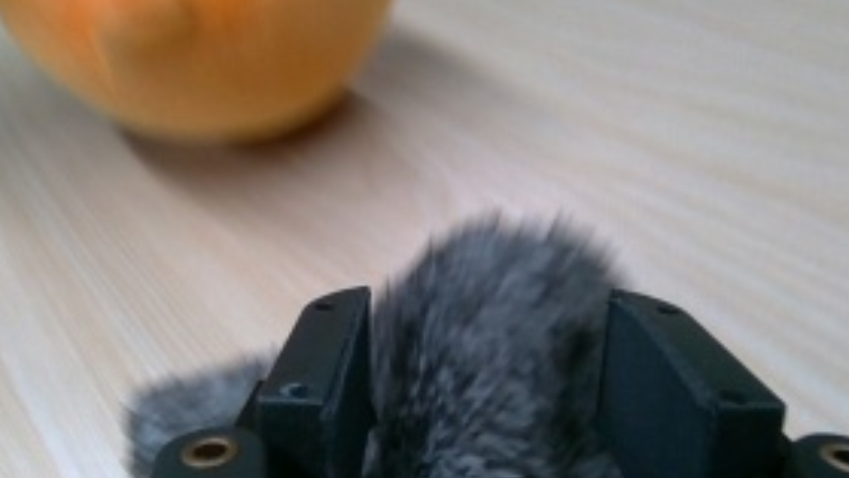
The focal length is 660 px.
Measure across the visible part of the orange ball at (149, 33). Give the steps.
Physical span ≈ 12.4 cm
Edges: (10, 33), (378, 33)
Apparent span = 378 − 10 = 368 px
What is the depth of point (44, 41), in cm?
21.2
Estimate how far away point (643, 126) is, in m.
0.243
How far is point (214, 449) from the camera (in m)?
0.069
